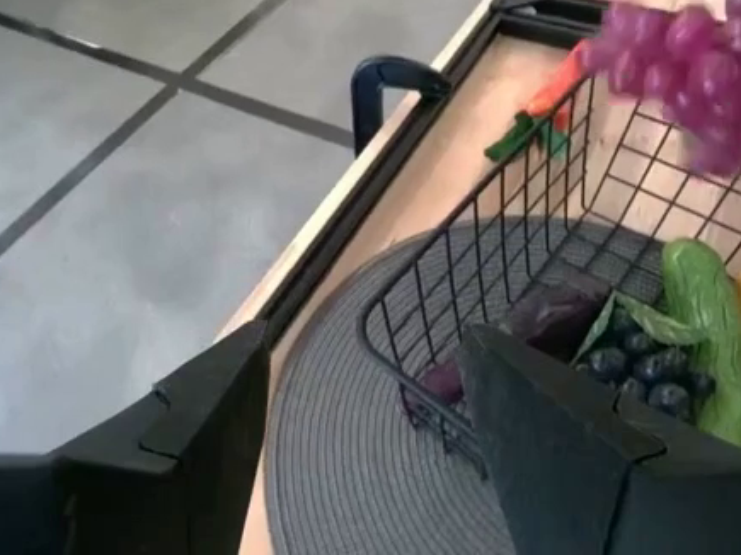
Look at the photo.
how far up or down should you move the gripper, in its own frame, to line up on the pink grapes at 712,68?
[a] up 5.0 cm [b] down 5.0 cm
[a] up 5.0 cm
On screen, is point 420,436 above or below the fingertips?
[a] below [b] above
[a] below
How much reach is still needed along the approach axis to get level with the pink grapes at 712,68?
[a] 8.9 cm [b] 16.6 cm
[b] 16.6 cm
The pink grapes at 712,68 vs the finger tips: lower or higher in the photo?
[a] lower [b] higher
[b] higher
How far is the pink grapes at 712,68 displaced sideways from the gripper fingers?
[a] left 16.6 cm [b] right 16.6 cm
[b] right 16.6 cm
